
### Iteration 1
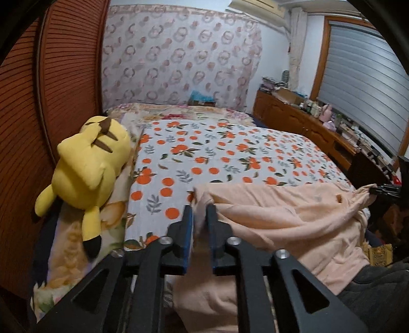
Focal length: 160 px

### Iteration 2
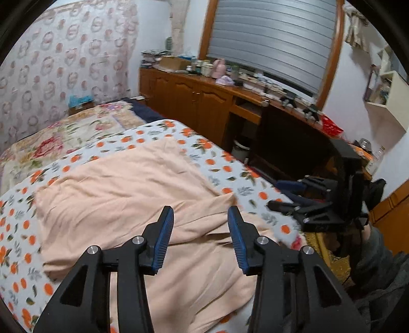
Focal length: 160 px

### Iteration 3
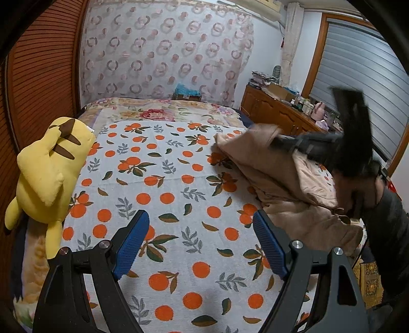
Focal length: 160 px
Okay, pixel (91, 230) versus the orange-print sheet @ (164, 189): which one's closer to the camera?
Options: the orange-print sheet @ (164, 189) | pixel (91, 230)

pixel (91, 230)

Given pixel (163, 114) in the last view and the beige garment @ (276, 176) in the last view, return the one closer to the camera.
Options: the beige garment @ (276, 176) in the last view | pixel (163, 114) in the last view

the beige garment @ (276, 176) in the last view

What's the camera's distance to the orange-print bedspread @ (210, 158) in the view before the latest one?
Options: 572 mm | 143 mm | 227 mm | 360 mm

360 mm

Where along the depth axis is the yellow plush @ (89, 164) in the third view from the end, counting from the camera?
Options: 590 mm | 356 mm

356 mm

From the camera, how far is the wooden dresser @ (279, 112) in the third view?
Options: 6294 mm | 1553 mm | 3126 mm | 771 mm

1553 mm

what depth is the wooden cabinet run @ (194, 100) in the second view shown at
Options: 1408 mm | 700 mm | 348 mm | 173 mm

1408 mm

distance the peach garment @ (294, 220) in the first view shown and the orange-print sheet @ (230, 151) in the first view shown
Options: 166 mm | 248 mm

248 mm

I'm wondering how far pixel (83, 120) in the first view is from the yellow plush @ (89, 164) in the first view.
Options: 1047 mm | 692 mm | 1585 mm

692 mm

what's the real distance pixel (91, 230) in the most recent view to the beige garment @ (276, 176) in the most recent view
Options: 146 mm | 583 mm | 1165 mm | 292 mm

292 mm

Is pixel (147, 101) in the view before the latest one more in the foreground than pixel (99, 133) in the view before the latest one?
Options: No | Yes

No

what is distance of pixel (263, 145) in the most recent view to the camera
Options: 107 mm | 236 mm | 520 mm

236 mm

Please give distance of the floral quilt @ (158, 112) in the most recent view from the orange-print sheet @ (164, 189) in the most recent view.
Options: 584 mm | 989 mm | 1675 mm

989 mm

